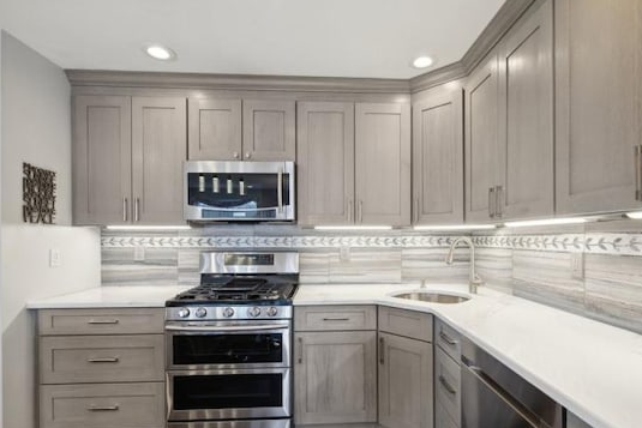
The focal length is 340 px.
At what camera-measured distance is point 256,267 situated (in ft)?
8.58

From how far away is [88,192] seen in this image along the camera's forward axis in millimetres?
2438

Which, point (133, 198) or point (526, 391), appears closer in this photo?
point (526, 391)

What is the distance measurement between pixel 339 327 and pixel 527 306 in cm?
108

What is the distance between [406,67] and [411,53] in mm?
174

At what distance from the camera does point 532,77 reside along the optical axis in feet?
4.69

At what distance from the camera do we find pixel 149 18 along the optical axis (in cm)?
184

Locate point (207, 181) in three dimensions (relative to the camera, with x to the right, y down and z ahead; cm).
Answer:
(-75, -21, 235)

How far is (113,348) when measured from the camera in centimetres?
210

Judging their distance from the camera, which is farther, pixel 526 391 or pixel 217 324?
pixel 217 324

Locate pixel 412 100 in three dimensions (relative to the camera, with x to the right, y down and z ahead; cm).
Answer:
(65, -81, 242)

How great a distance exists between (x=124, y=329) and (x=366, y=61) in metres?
2.21

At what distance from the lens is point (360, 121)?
243 cm

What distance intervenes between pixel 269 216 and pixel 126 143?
1.10 metres

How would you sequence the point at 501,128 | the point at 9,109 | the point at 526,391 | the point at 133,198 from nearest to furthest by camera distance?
the point at 526,391 → the point at 501,128 → the point at 9,109 → the point at 133,198

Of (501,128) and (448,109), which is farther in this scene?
(448,109)

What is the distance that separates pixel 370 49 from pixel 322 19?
0.39 metres

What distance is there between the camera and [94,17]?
1.85 metres

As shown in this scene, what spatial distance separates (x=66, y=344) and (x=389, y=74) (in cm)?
263

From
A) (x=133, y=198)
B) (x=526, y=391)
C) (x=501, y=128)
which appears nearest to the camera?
(x=526, y=391)

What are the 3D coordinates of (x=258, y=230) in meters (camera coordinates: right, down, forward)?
(-0.47, 0.13, 2.69)

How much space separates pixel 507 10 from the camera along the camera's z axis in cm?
159

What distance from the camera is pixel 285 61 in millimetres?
2216
